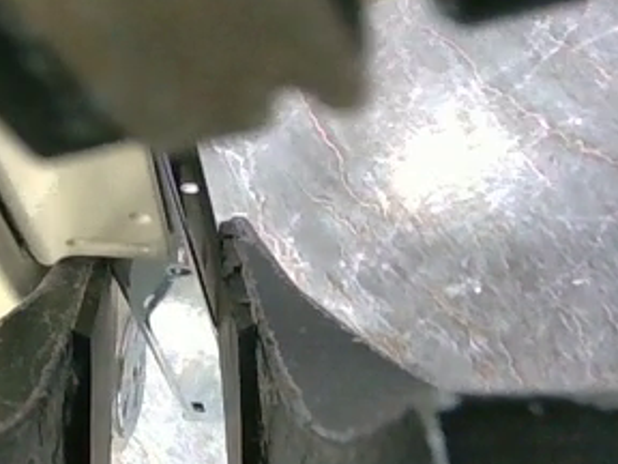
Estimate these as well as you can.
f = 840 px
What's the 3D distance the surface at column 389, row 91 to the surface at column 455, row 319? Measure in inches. 2.9 inches
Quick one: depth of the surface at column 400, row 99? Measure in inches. 11.0 inches
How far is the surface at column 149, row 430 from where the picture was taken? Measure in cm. 29.3 centimetres
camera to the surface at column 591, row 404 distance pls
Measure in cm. 3.7 centimetres
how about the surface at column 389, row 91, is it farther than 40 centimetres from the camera no
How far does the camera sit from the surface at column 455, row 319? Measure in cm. 26.6 centimetres
